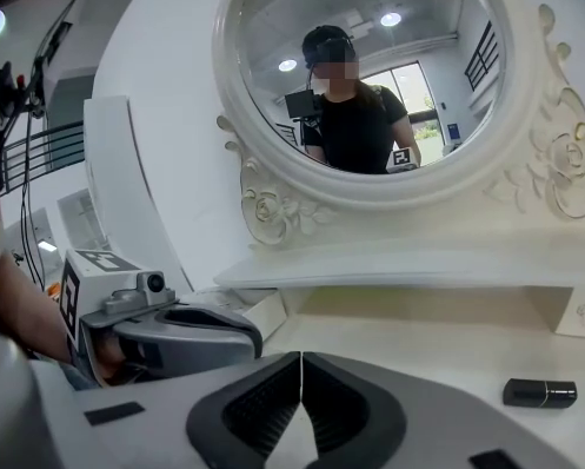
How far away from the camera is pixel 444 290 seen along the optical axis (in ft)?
0.71

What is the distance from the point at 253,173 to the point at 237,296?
0.26 m

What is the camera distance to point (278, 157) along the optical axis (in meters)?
0.31

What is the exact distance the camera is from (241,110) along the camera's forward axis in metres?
0.31

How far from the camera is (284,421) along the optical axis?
0.07 metres

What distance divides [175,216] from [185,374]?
0.81 metres

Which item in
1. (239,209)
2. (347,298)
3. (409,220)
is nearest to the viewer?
(409,220)

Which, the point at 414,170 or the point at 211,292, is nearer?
the point at 414,170

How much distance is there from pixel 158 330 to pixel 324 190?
0.889 feet

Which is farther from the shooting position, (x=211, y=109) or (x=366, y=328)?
(x=211, y=109)

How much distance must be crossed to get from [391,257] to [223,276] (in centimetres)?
31.2

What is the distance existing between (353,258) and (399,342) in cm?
12.5

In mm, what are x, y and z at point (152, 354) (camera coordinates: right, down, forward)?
(-89, 70, 80)

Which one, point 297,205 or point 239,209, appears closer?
point 297,205

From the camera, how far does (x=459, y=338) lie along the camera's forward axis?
5.26 inches

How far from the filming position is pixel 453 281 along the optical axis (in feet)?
0.41

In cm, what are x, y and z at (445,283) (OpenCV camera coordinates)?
(14.5, 4.2, 13.0)

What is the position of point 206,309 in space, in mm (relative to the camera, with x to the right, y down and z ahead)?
(-76, 63, 139)

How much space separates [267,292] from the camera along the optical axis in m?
0.29

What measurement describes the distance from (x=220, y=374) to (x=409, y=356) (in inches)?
7.71

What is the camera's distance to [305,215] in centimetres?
33.3

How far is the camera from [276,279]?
0.819 feet

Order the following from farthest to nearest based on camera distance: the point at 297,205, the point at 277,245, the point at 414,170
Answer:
the point at 277,245
the point at 297,205
the point at 414,170
